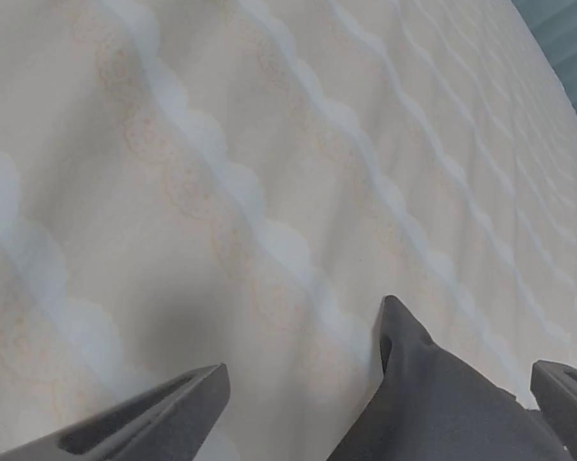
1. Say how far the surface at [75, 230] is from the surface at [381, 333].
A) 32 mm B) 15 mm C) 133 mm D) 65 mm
C
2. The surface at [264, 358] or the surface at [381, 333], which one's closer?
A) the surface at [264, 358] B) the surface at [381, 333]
A
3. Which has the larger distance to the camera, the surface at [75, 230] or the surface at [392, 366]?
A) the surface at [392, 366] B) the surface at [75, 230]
A
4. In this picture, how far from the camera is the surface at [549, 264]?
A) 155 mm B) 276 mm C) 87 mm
B
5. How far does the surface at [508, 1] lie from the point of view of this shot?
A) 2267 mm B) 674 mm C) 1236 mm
B
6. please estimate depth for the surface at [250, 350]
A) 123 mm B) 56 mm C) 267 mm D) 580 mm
A
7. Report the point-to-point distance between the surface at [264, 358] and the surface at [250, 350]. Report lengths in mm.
6 mm
